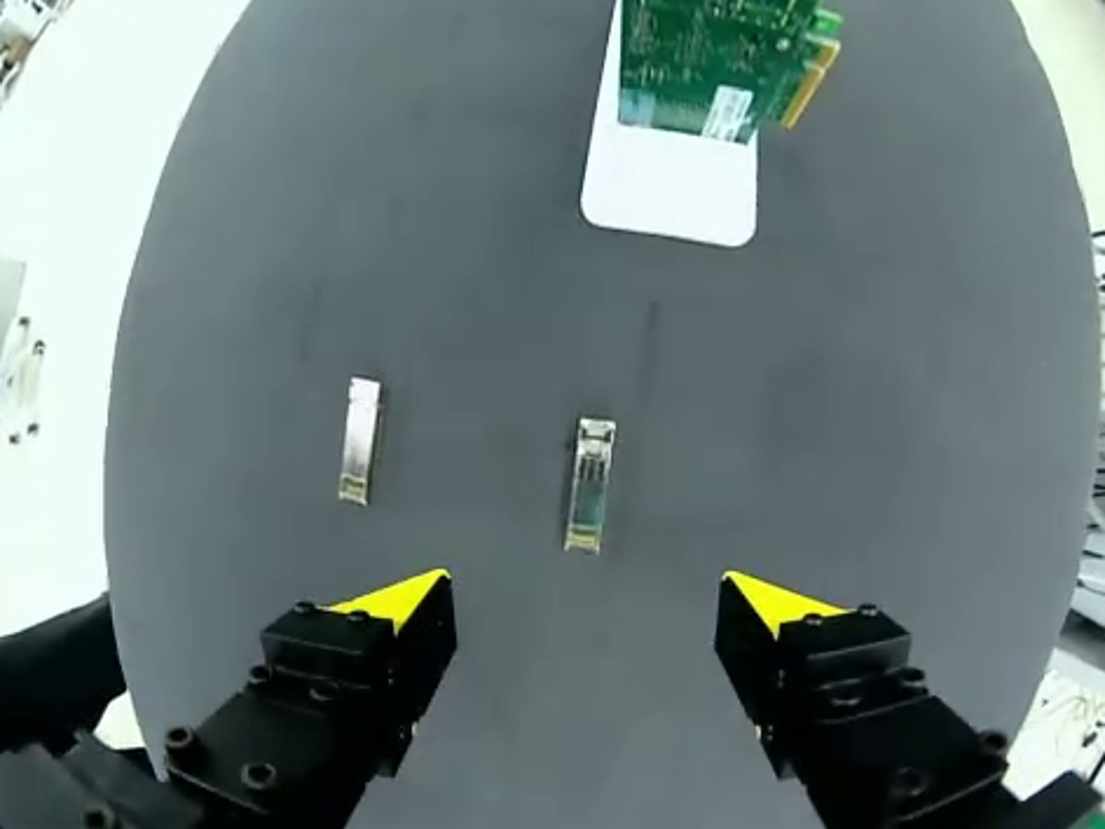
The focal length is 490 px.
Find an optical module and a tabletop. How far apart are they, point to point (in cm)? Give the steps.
Optical module: at (588, 485), depth ≈ 20.8 cm
Tabletop: at (434, 179), depth ≈ 21.9 cm
Offset across the image ≈ 16.6 cm
Depth offset = 21.9 - 20.8 = 1.1 cm
Straight-line distance = √(offset across the image² + depth offset²) = √(16.6² + 1.1²) = 16.6 cm
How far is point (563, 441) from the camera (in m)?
0.212
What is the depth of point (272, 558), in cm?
20.9
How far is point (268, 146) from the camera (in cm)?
22.2
